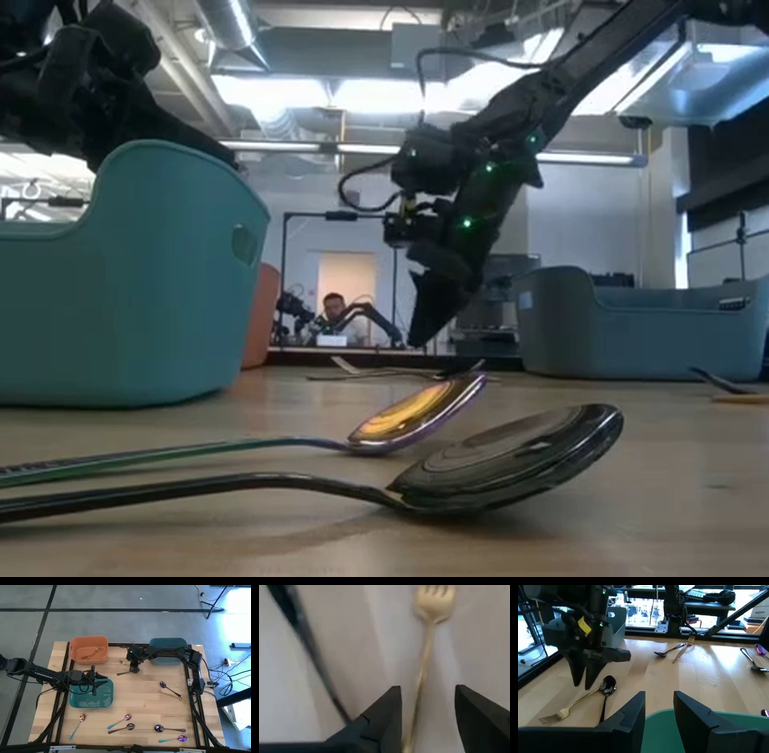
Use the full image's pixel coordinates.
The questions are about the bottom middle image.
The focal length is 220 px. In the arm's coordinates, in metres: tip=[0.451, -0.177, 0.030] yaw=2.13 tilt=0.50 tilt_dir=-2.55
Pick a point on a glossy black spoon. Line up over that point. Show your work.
Glossy black spoon: pixel (304, 640)
Going straight down, the gripper lands at: (422, 697)
Offset right in the picture ≈ -0.071 m
Offset up in the picture ≈ 0.035 m
Picture right, in the arm's axes = (cos(yaw), sin(yaw)) = (cos(2.13), sin(2.13)) = (-0.531, 0.848)
Picture up, in the arm's axes = (-sin(yaw), cos(yaw)) = (-0.848, -0.531)
Move = offset right · picture right + offset up · picture up = -0.071 · (-0.531, 0.848) + 0.035 · (-0.848, -0.531) = (0.008, -0.079) m
Goal = tip + move = (0.451, -0.177) + (0.008, -0.079) = (0.459, -0.256) m
Distance to move = √(0.008² + (-0.079)²) = 0.079 m
Lined up to begin with (within 0.02 m)? 0.079 ≥ 0.02, so no
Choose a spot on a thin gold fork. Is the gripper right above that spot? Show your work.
Thin gold fork: pixel (425, 655)
Going straight down, the gripper lands at: (422, 697)
Offset right in the picture ≈ 0.002 m
Offset up in the picture ≈ 0.026 m
Picture right, in the arm's axes = (cos(yaw), sin(yaw)) = (cos(2.13), sin(2.13)) = (-0.531, 0.848)
Picture up, in the arm's axes = (-sin(yaw), cos(yaw)) = (-0.848, -0.531)
Move = offset right · picture right + offset up · picture up = 0.002 · (-0.531, 0.848) + 0.026 · (-0.848, -0.531) = (-0.023, -0.012) m
Goal = tip + move = (0.451, -0.177) + (-0.023, -0.012) = (0.428, -0.189) m
Distance to move = √((-0.023)² + (-0.012)²) = 0.026 m
Lined up (within 0.02 m)? 0.026 ≥ 0.02, so no
